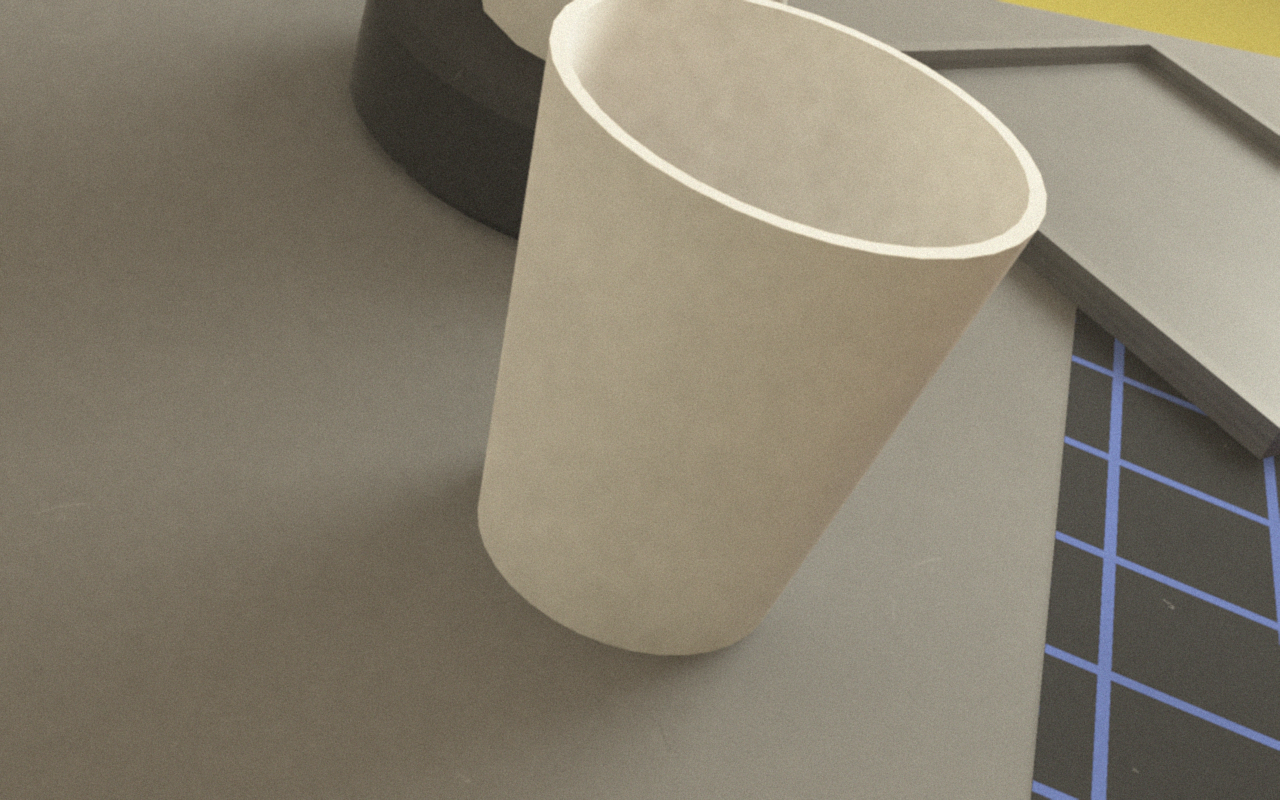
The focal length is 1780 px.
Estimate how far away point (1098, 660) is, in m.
0.366
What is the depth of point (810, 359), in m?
0.277
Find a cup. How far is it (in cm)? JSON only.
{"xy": [722, 313], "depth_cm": 27.2}
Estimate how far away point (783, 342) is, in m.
0.274
